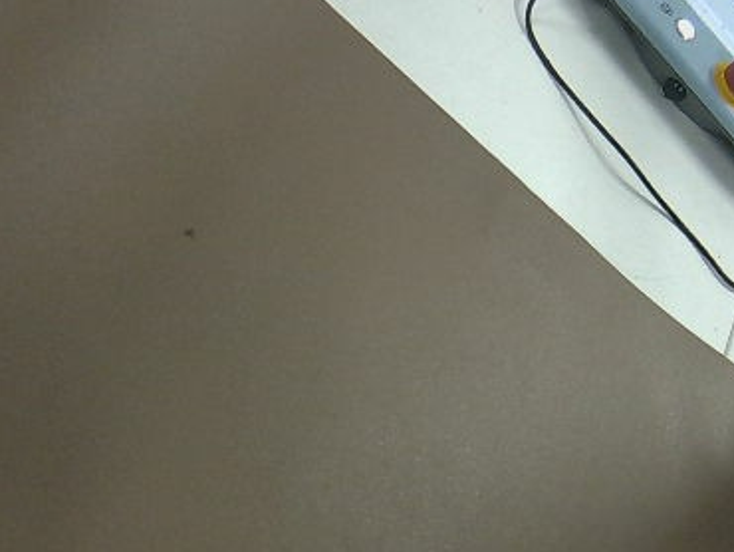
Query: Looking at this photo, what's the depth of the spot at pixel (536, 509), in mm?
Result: about 308 millimeters
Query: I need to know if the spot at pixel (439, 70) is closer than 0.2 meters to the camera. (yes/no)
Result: no
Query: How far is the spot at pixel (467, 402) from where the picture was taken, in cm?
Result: about 31.1 centimeters
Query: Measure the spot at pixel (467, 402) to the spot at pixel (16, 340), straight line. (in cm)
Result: about 14.5 centimeters
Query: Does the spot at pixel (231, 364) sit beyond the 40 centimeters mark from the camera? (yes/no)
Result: no
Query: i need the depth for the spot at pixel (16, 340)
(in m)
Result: about 0.245 meters
